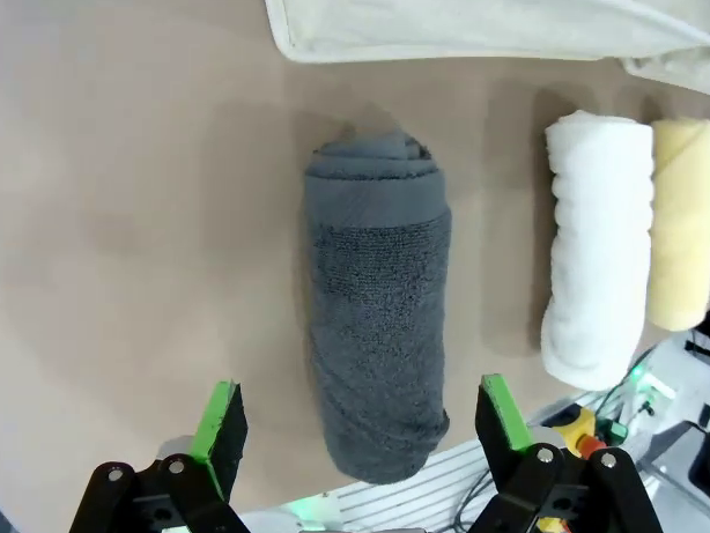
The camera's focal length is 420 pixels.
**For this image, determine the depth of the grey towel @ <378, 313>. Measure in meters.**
about 0.211 metres

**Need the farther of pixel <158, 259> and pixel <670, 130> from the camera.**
pixel <670, 130>

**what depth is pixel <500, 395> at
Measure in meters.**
about 0.118 metres

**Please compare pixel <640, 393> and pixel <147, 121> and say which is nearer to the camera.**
pixel <147, 121>

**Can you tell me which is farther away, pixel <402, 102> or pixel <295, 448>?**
pixel <295, 448>

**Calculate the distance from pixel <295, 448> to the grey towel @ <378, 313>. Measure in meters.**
about 0.146 metres

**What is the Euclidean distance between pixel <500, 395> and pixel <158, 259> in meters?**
about 0.196 metres

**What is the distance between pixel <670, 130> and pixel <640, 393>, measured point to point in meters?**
about 0.588 metres

